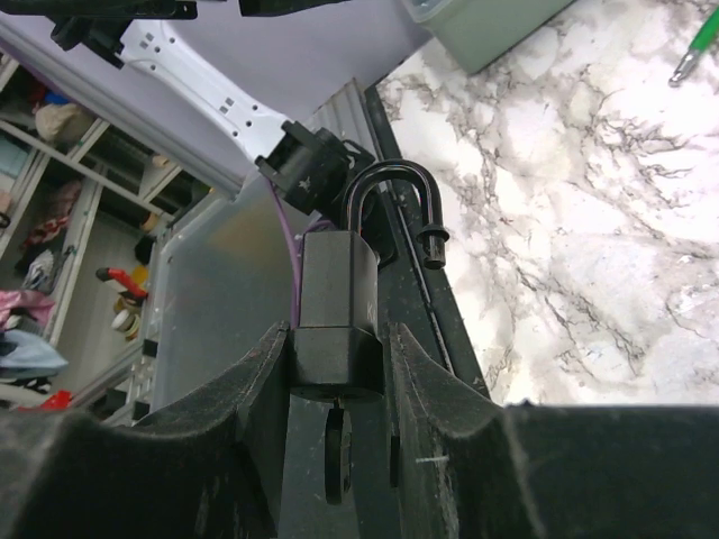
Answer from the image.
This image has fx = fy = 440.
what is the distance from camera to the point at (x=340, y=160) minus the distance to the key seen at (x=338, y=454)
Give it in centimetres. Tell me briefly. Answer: Around 34.9 cm deeper.
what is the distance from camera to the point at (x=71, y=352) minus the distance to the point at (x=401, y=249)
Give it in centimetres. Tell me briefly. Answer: Around 171.2 cm deeper.
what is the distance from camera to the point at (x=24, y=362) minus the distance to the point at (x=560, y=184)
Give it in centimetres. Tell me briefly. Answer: Around 124.4 cm deeper.
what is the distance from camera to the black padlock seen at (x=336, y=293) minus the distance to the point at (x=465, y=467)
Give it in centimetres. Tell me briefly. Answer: Around 8.1 cm deeper.
